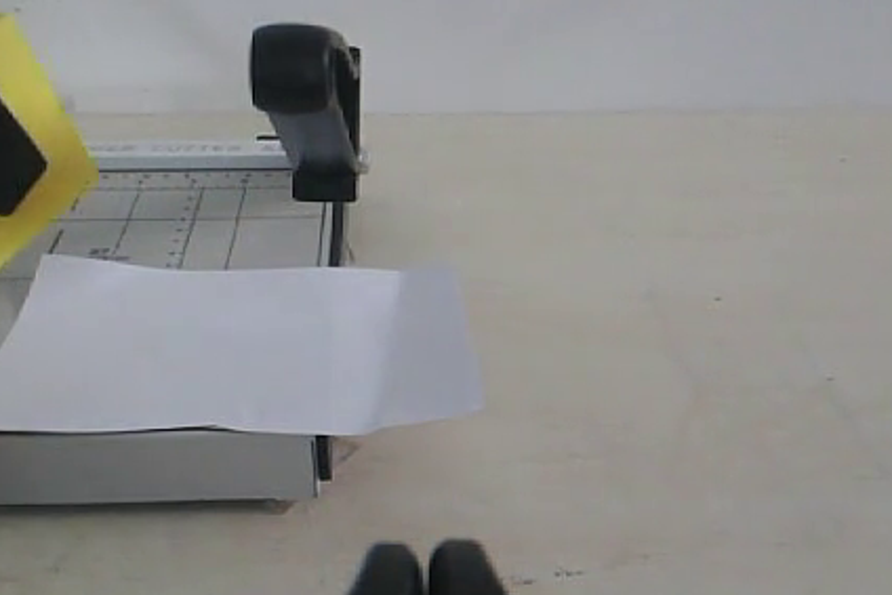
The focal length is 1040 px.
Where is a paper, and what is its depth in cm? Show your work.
Location: (114, 345)
Edges: (5, 343), (472, 347)
Size in pixels = √((472 − 5)² + (347 − 343)²) = 467 px
Actual size ≈ 18.0 cm
Distance from the camera = focal length × actual size / size in pixels = 1040 × 18.0 / 467 = 40.1 cm
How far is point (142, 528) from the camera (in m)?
0.38
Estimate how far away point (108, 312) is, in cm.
41.8
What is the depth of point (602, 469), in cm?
40.0
